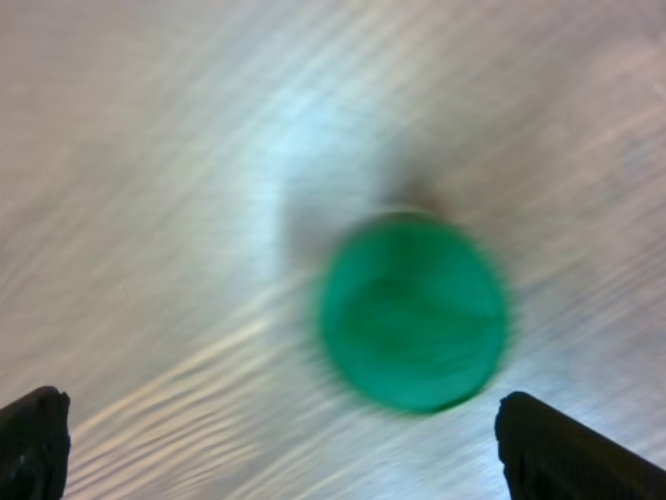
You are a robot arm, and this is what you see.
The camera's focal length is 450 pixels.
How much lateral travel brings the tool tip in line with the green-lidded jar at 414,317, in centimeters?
Close to 4.0 cm right.
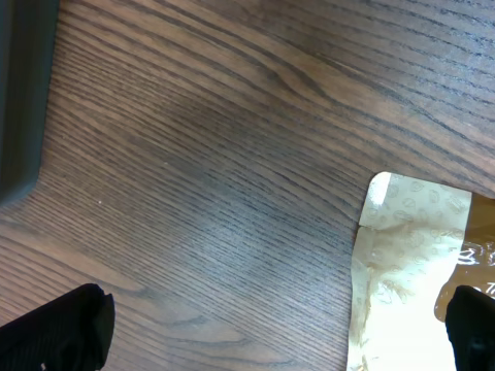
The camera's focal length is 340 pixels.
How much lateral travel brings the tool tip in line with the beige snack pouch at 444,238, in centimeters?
Close to 8.4 cm right.
